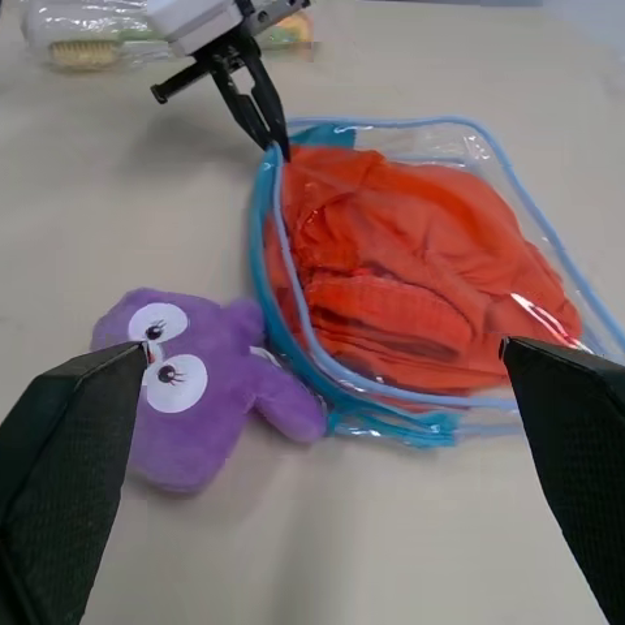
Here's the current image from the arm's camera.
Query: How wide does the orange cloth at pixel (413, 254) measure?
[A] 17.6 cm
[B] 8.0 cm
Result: [A] 17.6 cm
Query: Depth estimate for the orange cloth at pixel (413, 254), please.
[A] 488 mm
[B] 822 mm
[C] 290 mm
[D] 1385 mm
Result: [C] 290 mm
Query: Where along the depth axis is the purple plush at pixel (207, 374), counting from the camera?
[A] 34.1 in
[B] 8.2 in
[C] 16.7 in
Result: [B] 8.2 in
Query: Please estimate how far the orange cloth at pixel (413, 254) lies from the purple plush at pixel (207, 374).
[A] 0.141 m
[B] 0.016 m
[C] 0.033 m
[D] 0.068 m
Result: [A] 0.141 m
